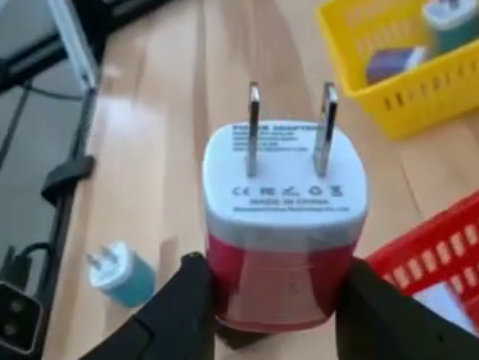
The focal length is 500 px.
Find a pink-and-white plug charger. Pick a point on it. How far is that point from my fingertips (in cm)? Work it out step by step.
Where the fingertips would meet: at (275, 279), depth ≈ 10.9 cm
Pink-and-white plug charger: at (282, 215), depth ≈ 8.1 cm
Ahead = object depth − fingertip depth = 8.1 − 10.9 = -2.8 cm
Right of the fingertips ≈ -0.2 cm
Down from the fingertips ≈ -1.5 cm
Straight-line distance = √(ahead² + right² + down²) = √((-2.8)² + (-0.2)² + (-1.5)²) = 3.2 cm
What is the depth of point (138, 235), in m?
0.39
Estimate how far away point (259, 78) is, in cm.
43.6
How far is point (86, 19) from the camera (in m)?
0.63
